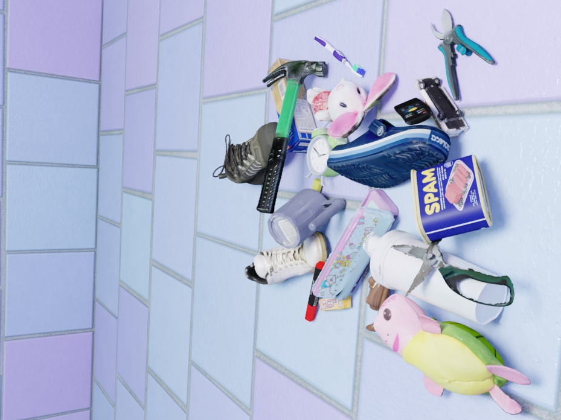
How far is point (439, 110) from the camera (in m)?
0.831
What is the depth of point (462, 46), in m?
0.822
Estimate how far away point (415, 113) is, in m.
0.837
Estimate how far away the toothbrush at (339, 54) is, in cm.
107.7
